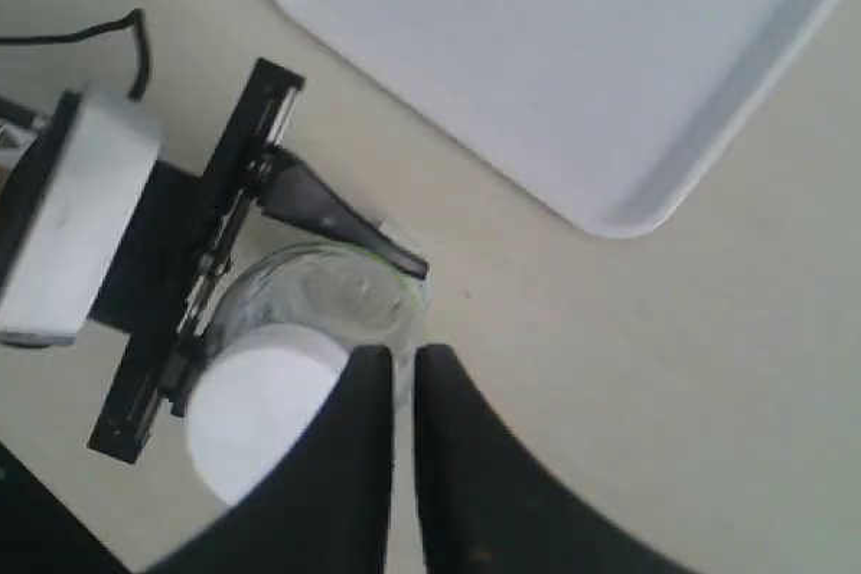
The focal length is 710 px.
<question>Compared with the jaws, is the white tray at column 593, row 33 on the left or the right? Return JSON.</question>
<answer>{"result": "right"}</answer>
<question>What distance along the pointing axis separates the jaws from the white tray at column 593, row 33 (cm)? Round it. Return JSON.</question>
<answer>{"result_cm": 28}</answer>
